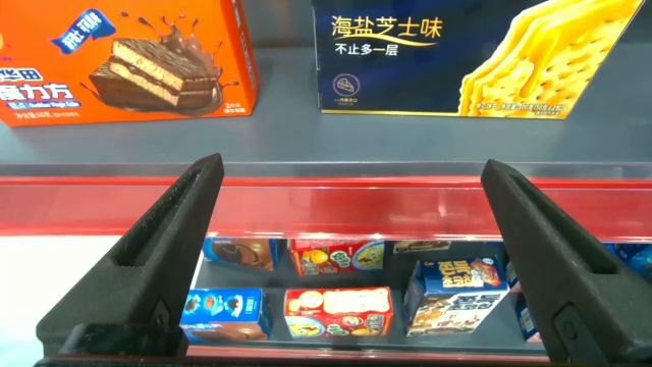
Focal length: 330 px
> the camera and pixel 565,185 more than 40 cm apart?
No
